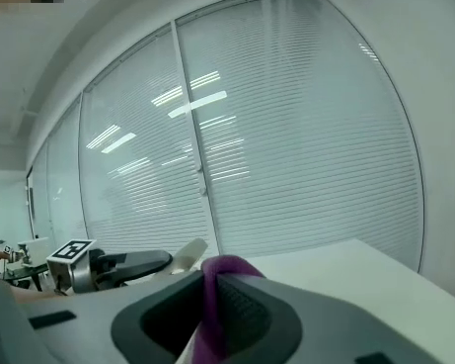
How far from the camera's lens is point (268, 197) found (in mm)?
621

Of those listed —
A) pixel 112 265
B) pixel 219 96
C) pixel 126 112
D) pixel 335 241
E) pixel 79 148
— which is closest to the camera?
pixel 112 265

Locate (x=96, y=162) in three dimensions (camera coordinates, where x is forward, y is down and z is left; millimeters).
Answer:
(849, -169, 956)

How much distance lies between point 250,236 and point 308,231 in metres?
0.25

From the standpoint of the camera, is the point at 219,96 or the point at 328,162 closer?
the point at 328,162

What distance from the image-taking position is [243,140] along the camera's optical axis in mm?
649

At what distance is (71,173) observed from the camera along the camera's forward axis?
916 mm

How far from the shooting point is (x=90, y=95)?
93.3cm

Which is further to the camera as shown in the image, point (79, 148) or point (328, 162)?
point (79, 148)

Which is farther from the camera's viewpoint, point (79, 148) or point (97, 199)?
point (79, 148)

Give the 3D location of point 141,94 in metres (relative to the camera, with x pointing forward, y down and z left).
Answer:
(0.781, -0.567, 0.523)

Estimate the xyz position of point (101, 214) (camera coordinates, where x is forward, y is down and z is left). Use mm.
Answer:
(816, 217, 879)

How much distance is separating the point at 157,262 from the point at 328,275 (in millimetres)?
484

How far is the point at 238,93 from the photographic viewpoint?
657 millimetres

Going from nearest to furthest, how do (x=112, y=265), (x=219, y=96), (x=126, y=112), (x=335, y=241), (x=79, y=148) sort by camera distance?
(x=112, y=265) → (x=335, y=241) → (x=219, y=96) → (x=126, y=112) → (x=79, y=148)

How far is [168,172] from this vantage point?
2.330ft

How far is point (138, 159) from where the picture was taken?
756 millimetres

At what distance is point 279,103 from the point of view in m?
0.62

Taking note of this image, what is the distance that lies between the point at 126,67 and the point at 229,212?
4.261 ft

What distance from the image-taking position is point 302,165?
1.952 feet

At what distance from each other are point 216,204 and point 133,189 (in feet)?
1.65

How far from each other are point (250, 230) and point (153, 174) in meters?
0.56

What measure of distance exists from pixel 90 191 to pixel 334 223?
4.957 ft
